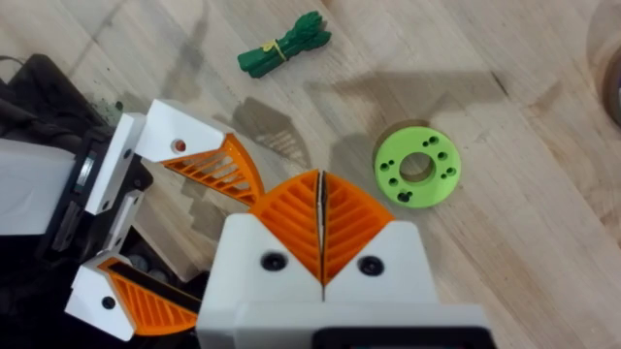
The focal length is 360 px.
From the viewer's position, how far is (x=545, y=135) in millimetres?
369

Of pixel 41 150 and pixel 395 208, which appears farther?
pixel 395 208

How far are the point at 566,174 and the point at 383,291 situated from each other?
14.43 inches

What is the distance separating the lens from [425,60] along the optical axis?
0.367 metres

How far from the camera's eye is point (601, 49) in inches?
13.54

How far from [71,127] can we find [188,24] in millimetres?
183

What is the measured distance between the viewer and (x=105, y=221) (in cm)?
27.3

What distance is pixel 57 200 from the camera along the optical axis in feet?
0.774

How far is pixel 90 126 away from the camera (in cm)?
41.3

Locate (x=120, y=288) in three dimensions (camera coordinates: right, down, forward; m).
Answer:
(-0.144, 0.089, 0.264)

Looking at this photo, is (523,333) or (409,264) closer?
(409,264)

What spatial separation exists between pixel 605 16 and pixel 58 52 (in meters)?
0.584

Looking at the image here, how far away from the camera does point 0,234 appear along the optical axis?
0.210 metres

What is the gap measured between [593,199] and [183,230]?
0.473m

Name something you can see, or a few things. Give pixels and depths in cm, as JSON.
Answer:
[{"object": "vegetable", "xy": [284, 44], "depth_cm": 36.2}]

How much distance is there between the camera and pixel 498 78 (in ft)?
1.187

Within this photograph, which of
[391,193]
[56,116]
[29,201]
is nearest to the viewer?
[29,201]

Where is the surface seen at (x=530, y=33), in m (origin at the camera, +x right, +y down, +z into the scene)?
(0.212, -0.134, 0.348)
